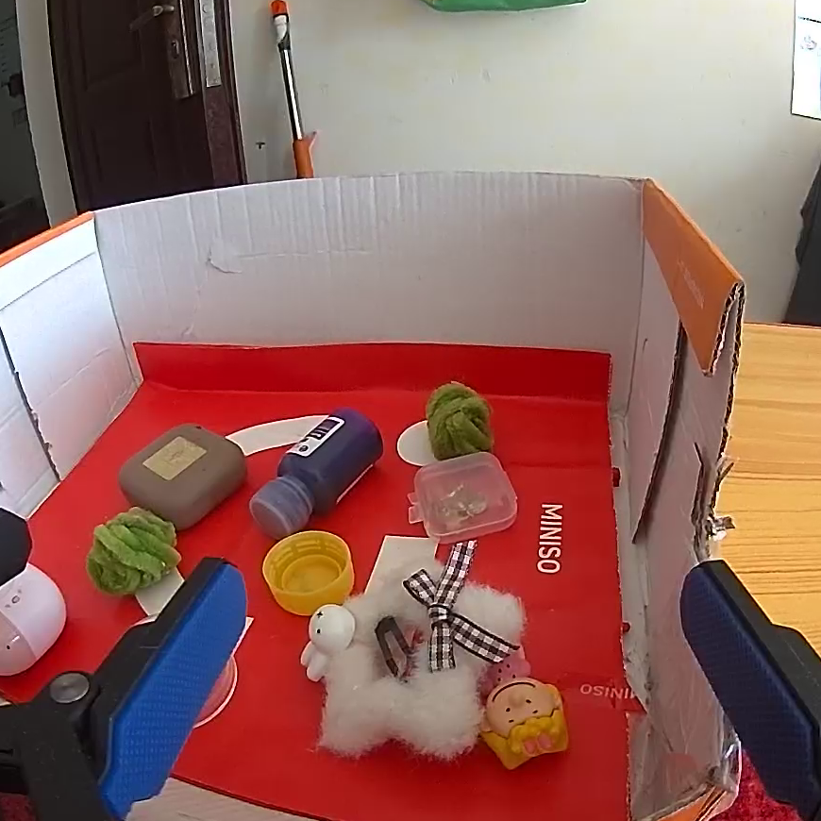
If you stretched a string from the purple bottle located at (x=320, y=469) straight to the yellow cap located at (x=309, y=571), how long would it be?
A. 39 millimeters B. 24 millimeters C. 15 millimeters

A

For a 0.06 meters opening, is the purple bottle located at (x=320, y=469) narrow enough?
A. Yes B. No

A

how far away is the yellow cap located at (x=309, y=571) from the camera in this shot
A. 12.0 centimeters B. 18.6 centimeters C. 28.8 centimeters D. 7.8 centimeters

B

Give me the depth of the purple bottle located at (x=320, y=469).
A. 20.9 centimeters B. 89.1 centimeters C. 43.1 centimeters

A

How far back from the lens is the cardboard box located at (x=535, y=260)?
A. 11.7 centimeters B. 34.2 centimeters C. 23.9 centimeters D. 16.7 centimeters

C

